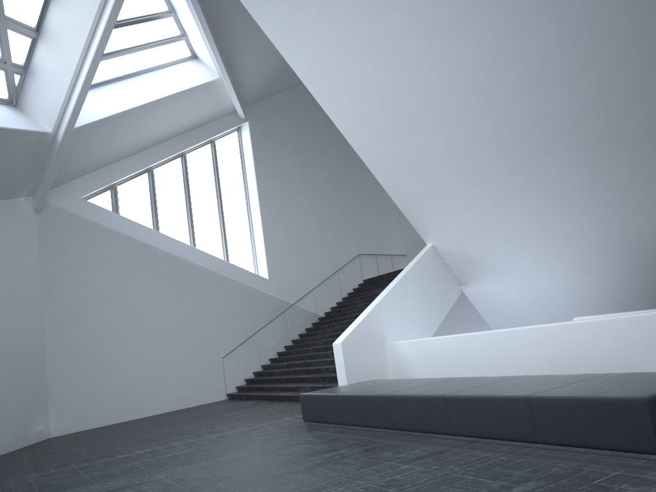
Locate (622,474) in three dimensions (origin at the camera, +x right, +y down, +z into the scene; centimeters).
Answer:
(232, 180, 448)

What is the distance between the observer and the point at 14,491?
745cm

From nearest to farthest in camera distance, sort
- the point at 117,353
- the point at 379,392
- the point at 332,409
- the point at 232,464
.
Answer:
the point at 232,464 < the point at 379,392 < the point at 332,409 < the point at 117,353

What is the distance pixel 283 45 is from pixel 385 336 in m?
7.07

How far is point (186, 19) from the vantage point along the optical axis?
15.0 meters

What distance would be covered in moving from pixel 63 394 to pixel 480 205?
36.9ft

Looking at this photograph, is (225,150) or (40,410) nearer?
(40,410)

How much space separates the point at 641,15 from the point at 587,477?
598 centimetres

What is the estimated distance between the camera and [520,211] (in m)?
12.9

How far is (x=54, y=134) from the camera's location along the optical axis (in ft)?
43.8

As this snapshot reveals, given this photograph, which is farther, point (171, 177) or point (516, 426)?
point (171, 177)

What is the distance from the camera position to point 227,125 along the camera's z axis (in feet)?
65.5

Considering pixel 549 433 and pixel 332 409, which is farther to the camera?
pixel 332 409

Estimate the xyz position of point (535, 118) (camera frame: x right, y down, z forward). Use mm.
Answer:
(3684, -2260, 10098)

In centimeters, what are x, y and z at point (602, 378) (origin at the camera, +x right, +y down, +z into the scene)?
(282, 137, 584)

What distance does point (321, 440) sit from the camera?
794cm

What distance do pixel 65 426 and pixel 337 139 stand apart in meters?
15.5

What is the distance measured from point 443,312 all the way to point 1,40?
42.0 ft

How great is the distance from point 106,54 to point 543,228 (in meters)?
11.6

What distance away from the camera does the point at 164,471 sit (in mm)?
7314

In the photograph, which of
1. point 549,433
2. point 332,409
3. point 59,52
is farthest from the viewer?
point 59,52

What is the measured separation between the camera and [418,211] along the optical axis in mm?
15711

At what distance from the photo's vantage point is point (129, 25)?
14.3m
